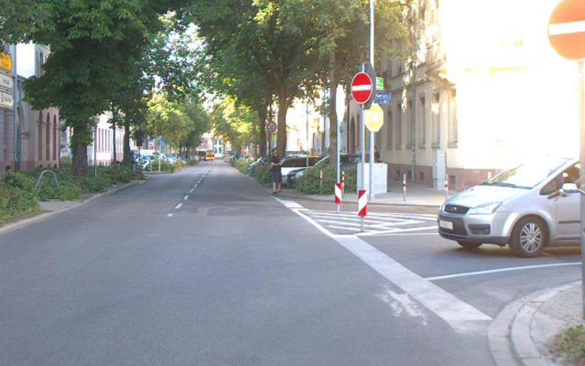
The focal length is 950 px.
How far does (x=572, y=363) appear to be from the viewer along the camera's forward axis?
23.2 ft

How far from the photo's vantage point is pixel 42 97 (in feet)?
121

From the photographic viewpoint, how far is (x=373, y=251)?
14.7 m

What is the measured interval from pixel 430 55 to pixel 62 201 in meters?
14.6

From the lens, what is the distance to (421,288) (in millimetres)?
10770

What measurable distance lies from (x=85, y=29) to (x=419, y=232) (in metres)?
22.6

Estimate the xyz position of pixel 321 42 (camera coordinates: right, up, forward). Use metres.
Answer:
(1.00, 4.68, 33.39)

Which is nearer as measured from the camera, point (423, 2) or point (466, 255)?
point (466, 255)

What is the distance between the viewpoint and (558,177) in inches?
588

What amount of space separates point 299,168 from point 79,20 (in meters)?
10.9

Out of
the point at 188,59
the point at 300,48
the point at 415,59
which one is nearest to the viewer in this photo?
the point at 300,48

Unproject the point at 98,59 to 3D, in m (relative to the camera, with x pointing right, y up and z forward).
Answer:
(-7.57, 4.57, 36.77)

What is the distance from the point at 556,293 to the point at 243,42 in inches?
1371

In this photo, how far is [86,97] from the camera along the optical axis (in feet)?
121

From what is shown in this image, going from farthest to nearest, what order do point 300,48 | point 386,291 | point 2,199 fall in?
point 300,48 → point 2,199 → point 386,291

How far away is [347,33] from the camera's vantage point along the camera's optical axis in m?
36.9

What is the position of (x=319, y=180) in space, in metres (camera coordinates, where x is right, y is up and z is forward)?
(1.02, 0.09, 36.32)

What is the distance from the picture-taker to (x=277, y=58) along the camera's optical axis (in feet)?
152

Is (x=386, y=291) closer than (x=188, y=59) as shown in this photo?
Yes

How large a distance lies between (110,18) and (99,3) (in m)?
0.62

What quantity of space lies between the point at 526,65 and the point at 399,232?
17.0m

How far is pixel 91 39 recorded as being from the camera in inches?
1456

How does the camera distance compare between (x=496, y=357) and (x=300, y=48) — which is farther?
(x=300, y=48)
